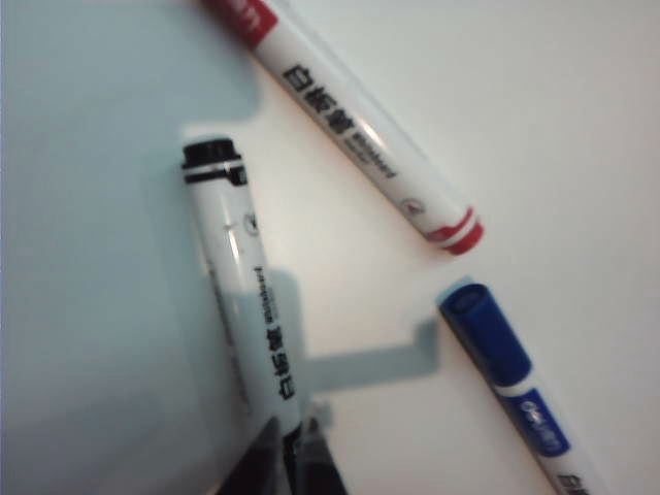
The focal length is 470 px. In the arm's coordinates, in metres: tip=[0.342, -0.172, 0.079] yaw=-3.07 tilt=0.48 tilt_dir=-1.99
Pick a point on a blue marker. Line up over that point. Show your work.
Blue marker: pixel (470, 311)
Where the gripper would land: (276, 378)
Error right in the picture ≈ 0.057 m
Error up in the picture ≈ 0.016 m
Picture right, in the arm's axes = (cos(yaw), sin(yaw)) = (cos(-3.07), sin(-3.07)) = (-0.997, -0.072)
Picture up, in the arm's axes = (-sin(yaw), cos(yaw)) = (0.072, -0.997)
Move = error right · picture right + error up · picture up = 0.057 · (-0.997, -0.072) + 0.016 · (0.072, -0.997) = (-0.056, -0.020) m
Target = tip + move = (0.342, -0.172) + (-0.056, -0.020) = (0.286, -0.192) m
Length of the move = √((-0.056)² + (-0.020)²) = 0.059 m
Lined up to begin with (within 0.02 m)? 0.059 ≥ 0.02, so no
